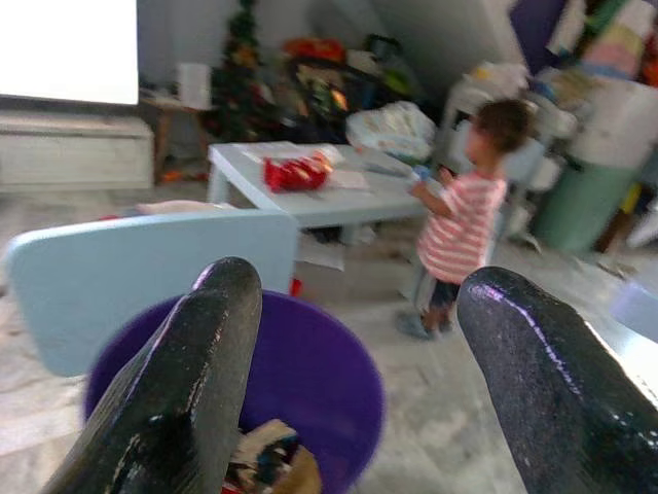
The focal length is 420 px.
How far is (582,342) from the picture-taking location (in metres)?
0.067

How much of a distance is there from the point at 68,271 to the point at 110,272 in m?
0.046

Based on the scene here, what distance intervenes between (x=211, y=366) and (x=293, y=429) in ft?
1.888

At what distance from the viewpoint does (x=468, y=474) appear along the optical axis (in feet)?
3.384

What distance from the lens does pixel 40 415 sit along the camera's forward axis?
0.951 metres

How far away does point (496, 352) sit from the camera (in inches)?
3.28

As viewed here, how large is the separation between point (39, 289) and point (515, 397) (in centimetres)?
56.5

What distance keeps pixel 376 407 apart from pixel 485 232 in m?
0.915

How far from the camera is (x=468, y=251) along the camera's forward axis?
1260mm

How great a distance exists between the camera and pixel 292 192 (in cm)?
115.0

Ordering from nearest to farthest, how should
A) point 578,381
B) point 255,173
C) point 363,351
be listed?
1. point 578,381
2. point 363,351
3. point 255,173

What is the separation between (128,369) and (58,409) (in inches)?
45.22

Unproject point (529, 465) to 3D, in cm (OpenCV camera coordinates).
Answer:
(3.3, 3.6, 6.9)

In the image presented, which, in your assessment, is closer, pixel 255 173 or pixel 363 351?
pixel 363 351

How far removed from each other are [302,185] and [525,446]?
110.1 cm

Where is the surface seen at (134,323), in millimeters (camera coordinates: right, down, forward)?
(-220, 83, 461)

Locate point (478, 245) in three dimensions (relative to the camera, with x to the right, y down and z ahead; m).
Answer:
(0.439, -0.009, 1.255)

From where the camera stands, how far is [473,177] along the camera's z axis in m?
1.176

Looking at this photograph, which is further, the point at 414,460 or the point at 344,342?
the point at 414,460

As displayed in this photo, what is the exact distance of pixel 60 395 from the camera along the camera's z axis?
3.270 ft

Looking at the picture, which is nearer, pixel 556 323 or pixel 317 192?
pixel 556 323

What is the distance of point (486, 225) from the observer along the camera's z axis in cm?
123.1

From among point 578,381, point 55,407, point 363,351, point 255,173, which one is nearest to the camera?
point 578,381
